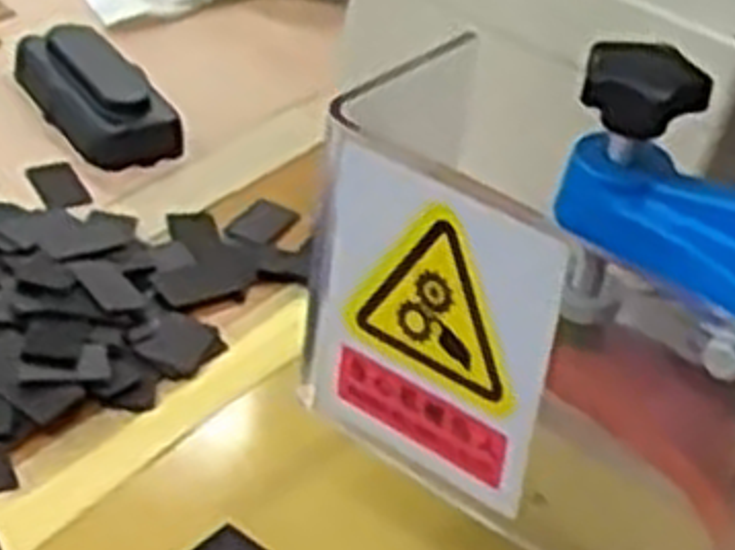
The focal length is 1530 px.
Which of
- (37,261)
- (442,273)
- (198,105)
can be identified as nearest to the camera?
(442,273)

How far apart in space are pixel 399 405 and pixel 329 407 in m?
0.032

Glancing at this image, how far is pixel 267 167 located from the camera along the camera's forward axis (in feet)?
2.407

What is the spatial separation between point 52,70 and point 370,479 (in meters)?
0.296

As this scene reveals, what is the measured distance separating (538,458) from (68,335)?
0.639ft

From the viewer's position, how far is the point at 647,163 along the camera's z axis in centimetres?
46.9

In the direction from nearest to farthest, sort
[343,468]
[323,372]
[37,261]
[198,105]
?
1. [323,372]
2. [343,468]
3. [37,261]
4. [198,105]

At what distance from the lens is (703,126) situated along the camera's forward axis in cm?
53.0

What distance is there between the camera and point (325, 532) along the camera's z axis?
21.09 inches

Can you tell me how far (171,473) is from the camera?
54.7cm

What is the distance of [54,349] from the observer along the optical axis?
57.8cm

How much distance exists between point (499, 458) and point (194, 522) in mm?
125

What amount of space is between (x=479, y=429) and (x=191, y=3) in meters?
0.462

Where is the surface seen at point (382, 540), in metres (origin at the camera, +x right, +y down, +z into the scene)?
(0.006, 0.094, 0.535)

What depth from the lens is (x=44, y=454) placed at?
549mm

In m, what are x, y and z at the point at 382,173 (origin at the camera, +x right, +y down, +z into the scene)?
(0.004, -0.029, 0.448)

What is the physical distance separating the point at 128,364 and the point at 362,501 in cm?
11.5

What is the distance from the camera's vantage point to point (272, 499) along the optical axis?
0.544 meters

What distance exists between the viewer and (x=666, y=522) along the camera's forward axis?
1.637 ft

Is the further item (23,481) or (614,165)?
(23,481)

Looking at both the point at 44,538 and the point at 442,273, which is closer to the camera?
the point at 442,273

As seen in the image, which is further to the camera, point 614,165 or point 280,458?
point 280,458

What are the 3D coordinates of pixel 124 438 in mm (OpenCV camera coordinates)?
(-91, 61, 564)
